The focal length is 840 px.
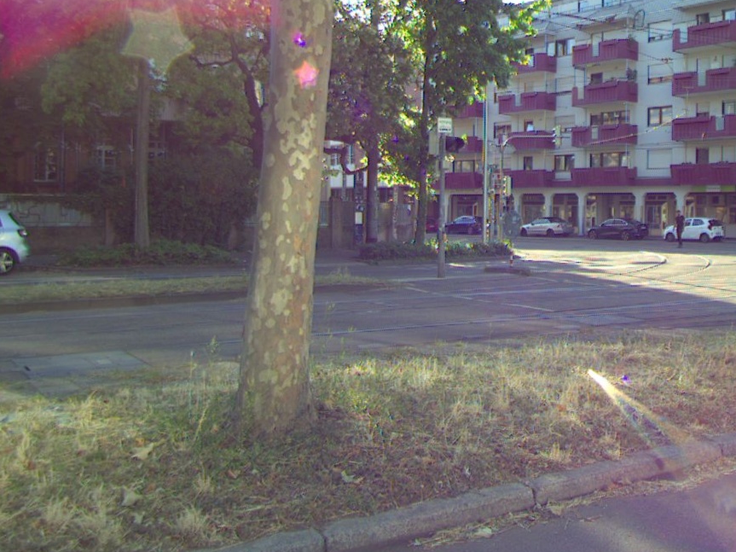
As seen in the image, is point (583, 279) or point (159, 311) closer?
point (159, 311)

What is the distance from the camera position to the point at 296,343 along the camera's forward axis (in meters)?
9.64

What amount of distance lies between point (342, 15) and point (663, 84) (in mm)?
35109

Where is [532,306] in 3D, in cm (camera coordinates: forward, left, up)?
(1289, -256, -46)

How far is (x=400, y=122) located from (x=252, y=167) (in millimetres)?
26506

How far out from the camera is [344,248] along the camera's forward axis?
28.5 meters

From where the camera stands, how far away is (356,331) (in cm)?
1044

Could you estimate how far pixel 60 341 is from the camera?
984 centimetres

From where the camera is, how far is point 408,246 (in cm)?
2672

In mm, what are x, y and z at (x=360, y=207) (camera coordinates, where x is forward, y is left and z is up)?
(34439, 273, 2707)

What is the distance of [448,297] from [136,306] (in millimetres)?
4946

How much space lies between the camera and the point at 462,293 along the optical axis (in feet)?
48.8

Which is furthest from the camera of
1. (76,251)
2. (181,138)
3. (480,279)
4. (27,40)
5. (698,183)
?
(698,183)

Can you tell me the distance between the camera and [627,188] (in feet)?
199

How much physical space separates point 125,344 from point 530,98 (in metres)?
54.6

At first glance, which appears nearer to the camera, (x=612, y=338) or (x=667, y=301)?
(x=612, y=338)

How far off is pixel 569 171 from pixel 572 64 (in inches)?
307

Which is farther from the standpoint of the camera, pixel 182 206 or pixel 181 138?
pixel 181 138

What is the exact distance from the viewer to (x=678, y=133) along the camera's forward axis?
52.5 m

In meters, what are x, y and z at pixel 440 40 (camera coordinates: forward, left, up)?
(26.39, -2.35, 7.25)

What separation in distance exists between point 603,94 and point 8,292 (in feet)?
161

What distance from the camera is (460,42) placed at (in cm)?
2679

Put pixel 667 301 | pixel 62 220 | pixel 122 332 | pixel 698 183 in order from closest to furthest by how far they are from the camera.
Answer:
pixel 122 332 → pixel 667 301 → pixel 62 220 → pixel 698 183
